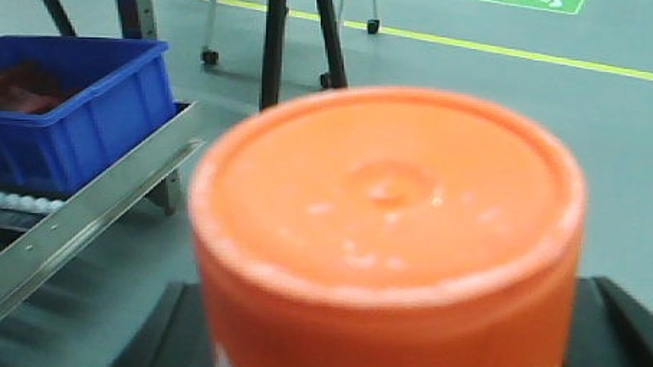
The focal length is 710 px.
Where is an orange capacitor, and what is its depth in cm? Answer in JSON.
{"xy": [387, 245], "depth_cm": 7.5}
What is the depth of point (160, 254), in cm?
173.8
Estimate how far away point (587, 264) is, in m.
1.709
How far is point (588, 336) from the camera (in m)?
0.093
